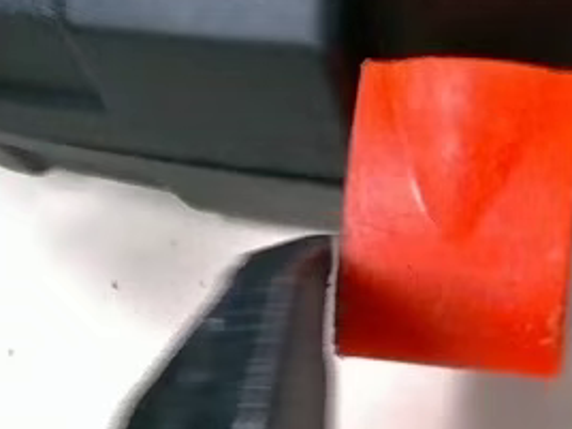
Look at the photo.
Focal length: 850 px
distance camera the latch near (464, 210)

0.097 m

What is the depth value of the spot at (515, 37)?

0.103 m

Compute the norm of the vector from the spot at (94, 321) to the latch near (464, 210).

0.085 m

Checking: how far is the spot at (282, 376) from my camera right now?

0.073 m

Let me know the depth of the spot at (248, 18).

0.107 m

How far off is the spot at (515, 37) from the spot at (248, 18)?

0.033 m

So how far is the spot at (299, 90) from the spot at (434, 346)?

0.037 m

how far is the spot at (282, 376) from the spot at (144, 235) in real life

0.097 m

